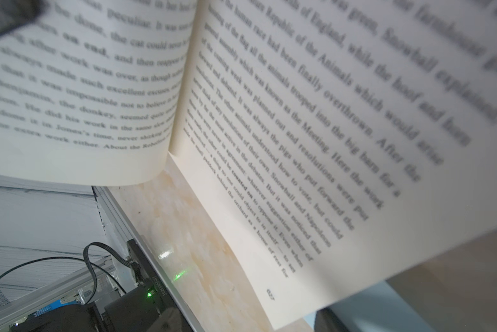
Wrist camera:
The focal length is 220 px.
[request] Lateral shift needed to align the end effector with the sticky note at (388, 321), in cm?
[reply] 5 cm to the right.
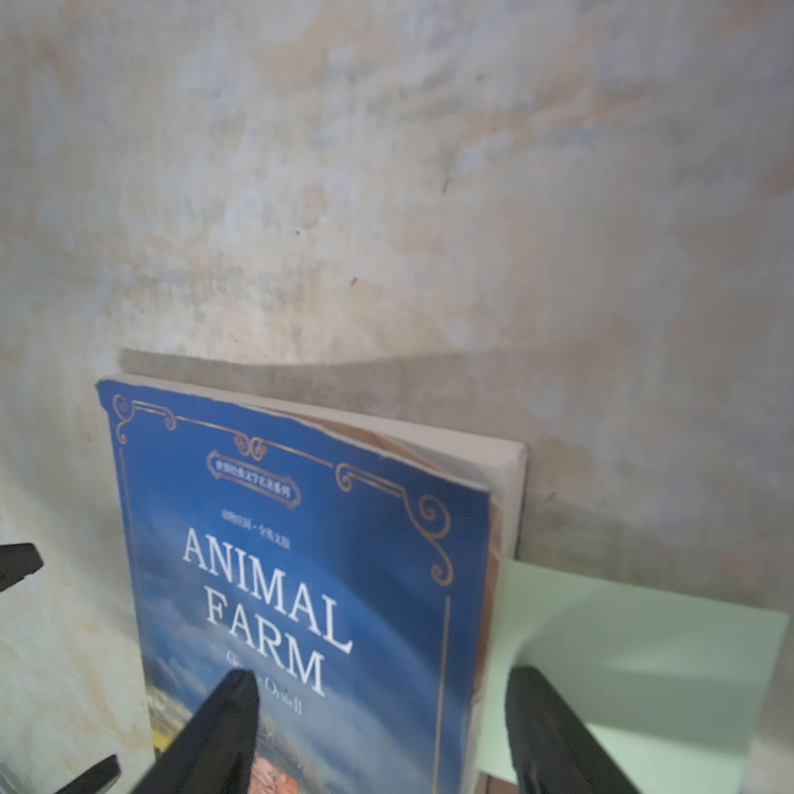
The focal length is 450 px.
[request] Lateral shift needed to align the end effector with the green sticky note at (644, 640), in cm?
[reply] 5 cm to the right.
